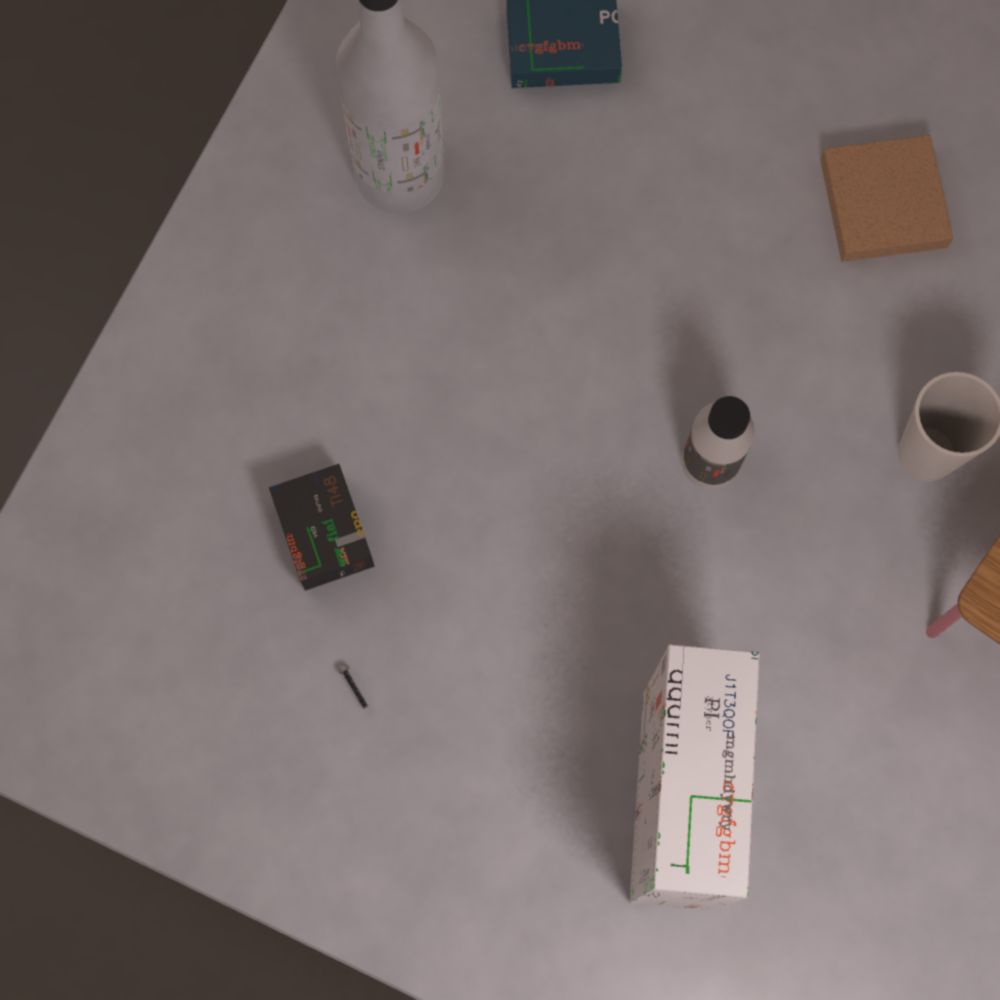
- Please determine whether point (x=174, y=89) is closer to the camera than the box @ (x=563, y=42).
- No.
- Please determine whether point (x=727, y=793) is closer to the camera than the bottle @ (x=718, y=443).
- Yes.
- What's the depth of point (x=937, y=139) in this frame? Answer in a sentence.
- In camera coordinates, point (x=937, y=139) has a depth of 1.52 m.
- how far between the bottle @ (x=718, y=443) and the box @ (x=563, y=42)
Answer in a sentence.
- The Euclidean distance from the bottle @ (x=718, y=443) to the box @ (x=563, y=42) measures 0.40 m.
